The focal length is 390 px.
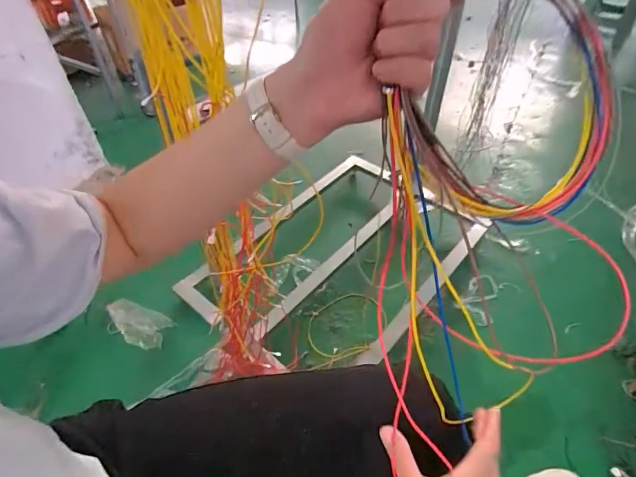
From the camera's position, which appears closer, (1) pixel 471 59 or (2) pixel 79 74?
(2) pixel 79 74

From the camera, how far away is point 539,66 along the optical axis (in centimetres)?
208.8

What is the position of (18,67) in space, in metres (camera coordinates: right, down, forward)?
(-0.889, -0.508, 1.165)

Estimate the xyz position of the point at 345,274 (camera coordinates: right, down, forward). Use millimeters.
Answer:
(92, 117, 1289)

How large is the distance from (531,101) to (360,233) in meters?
1.243

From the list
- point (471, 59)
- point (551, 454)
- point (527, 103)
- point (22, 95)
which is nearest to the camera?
point (551, 454)

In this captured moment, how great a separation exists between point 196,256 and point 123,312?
27.7 cm

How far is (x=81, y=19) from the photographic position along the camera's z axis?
1927mm

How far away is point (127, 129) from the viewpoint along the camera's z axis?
1801 millimetres

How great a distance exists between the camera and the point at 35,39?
1.166 m

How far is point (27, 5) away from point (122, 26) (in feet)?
1.649

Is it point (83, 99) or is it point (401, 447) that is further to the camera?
point (83, 99)

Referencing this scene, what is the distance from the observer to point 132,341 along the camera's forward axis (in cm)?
115.8

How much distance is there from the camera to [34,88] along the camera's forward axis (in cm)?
122.5

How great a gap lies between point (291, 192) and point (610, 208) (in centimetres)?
116.1

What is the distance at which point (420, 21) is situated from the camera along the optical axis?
0.741ft

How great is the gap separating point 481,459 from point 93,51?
7.795ft

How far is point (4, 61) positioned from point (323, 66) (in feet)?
4.385

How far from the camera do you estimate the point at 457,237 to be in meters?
1.352

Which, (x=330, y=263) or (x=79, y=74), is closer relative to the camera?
(x=330, y=263)

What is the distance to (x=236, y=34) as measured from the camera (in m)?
2.165

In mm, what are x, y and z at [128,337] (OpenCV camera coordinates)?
(-560, 292, 1157)

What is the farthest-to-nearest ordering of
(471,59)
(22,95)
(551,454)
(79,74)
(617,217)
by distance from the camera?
(471,59) > (79,74) > (617,217) > (22,95) > (551,454)
